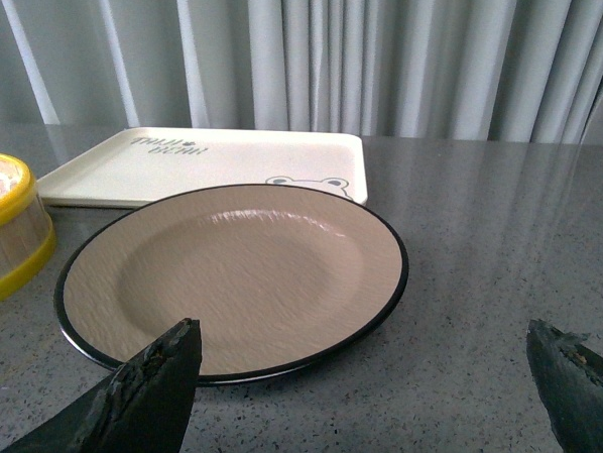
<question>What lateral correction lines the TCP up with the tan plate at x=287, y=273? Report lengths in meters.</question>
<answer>0.035 meters to the left.</answer>
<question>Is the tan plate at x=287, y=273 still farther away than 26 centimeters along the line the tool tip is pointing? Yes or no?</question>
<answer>no</answer>
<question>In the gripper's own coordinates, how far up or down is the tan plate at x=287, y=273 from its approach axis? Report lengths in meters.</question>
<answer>0.103 meters down.</answer>
